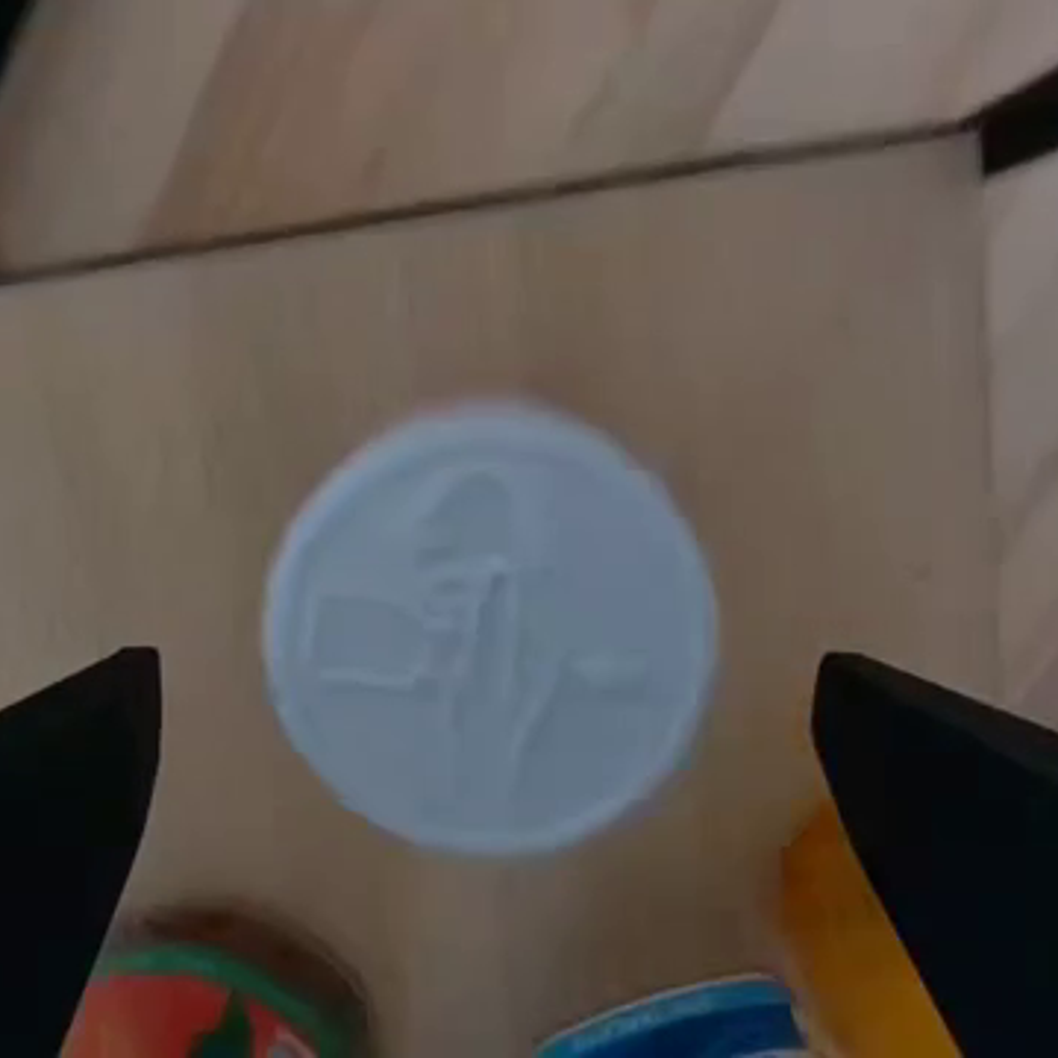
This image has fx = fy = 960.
1. Quick one: depth of the white cap at (489, 598)? Use cm. Digits only.
7.9
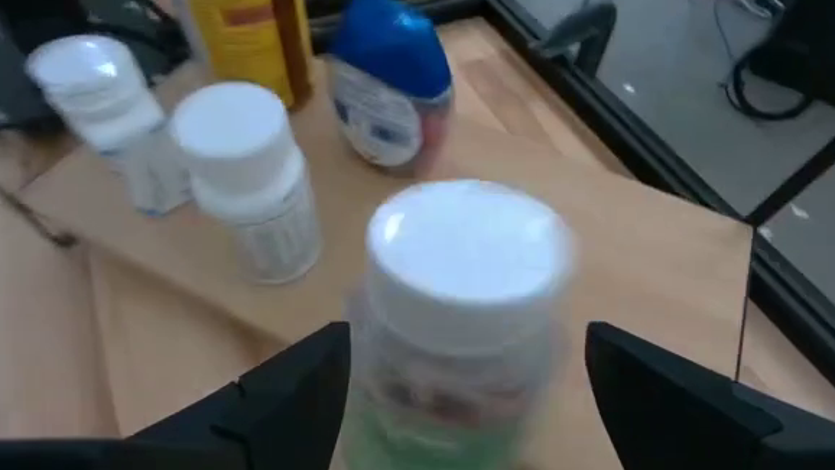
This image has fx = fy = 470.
2. Quick one: depth of the white bottle at (239, 149)? Use cm. Digits only.
17.9
